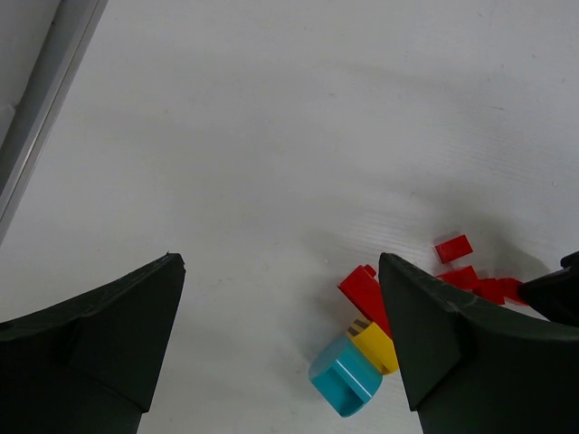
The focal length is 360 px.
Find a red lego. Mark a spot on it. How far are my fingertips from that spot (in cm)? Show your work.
Where the fingertips would meet: at (278, 260), depth: about 14.9 cm
Red lego: at (457, 248), depth: about 28.3 cm
Ahead = object depth - fingertip depth = 28.3 - 14.9 = 13.4 cm
Right of the fingertips: about 13.9 cm
Down from the fingertips: about 0.5 cm
Total distance = sqrt(ahead^2 + right^2 + down^2) = sqrt(13.4^2 + 13.9^2 + 0.5^2) = 19.3 cm
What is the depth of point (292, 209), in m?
0.303
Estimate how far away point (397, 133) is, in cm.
31.3
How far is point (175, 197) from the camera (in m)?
0.308
